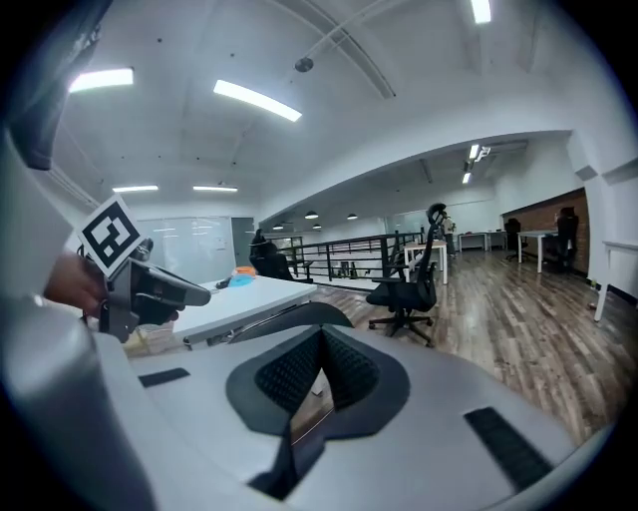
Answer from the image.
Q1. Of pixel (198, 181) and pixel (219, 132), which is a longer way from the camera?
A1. pixel (198, 181)

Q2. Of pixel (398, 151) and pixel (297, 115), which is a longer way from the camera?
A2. pixel (398, 151)

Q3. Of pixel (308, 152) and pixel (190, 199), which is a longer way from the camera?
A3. pixel (190, 199)

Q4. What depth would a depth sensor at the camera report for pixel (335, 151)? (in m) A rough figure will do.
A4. 3.0 m

